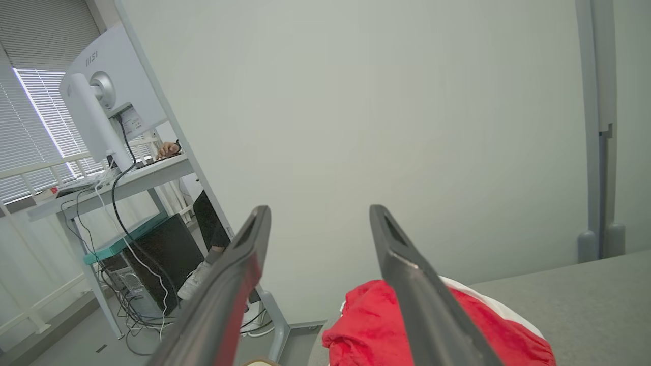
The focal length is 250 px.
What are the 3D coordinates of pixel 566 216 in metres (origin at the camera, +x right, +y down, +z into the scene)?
(0.595, 0.097, 0.598)

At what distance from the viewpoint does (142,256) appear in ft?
4.054

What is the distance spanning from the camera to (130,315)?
1.303 m

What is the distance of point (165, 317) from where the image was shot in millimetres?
1281

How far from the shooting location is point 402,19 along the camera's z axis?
52.2cm

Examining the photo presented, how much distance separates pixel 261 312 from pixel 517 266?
0.987 metres

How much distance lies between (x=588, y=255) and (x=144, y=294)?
1752mm

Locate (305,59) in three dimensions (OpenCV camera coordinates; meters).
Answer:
(-0.042, -0.269, 0.579)

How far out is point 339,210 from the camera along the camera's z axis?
695 mm

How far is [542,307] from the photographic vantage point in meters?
0.347

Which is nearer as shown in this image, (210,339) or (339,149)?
(210,339)

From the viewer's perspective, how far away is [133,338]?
4.110 feet

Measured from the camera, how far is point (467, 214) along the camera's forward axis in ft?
2.096

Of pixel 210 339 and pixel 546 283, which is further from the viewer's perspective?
pixel 546 283

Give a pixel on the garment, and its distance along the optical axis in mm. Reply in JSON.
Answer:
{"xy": [366, 330], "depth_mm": 329}

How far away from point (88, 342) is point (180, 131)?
156.1 cm

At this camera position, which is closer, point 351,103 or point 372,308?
point 372,308

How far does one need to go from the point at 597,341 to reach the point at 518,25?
1.822 feet
